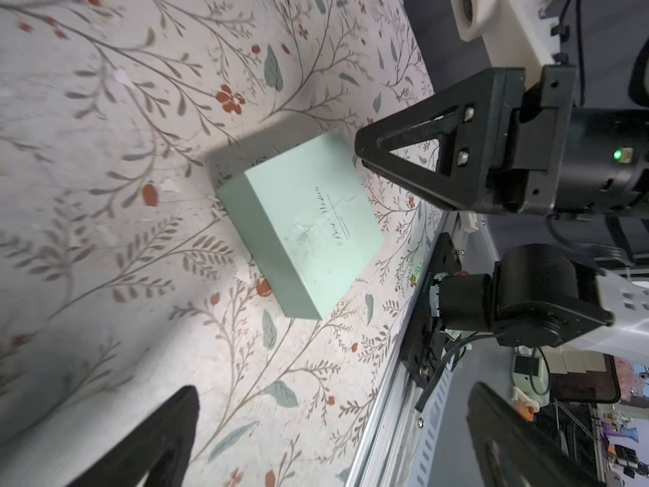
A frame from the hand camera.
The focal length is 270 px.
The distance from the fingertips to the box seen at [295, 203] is 99 mm.
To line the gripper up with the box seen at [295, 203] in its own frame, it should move 21 mm to the left and 35 mm up.
